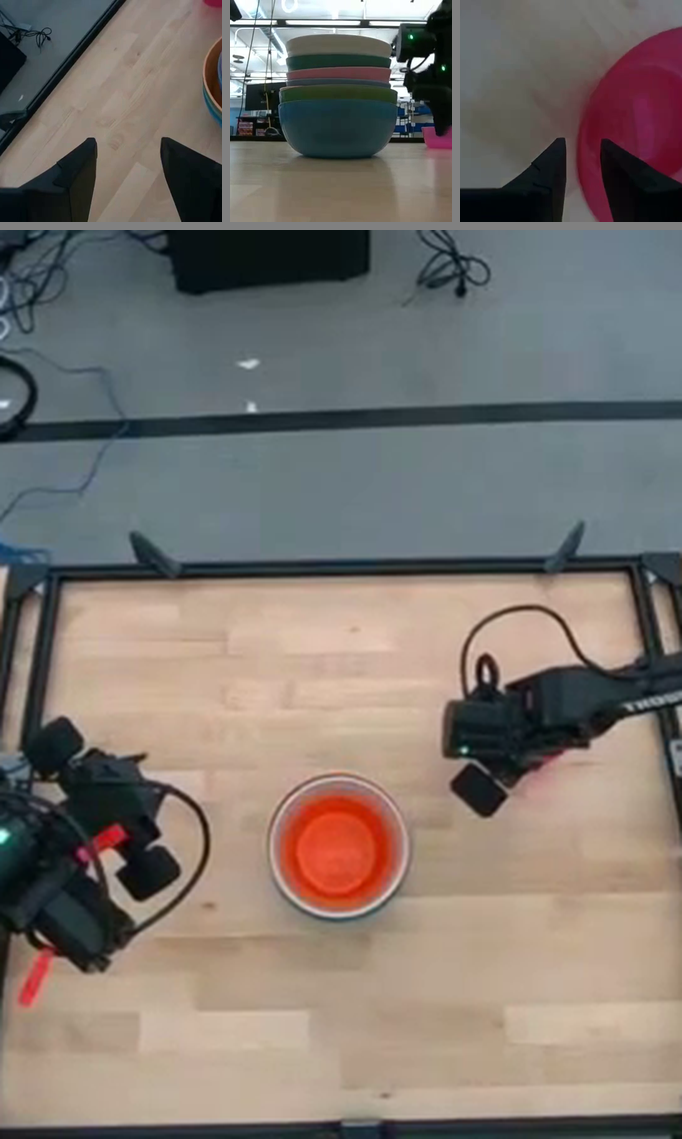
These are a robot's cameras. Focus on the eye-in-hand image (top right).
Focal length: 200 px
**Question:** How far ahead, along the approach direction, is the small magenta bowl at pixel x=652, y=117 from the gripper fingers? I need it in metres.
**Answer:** 0.043 m

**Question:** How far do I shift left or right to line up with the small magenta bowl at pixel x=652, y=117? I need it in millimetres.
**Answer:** right 58 mm

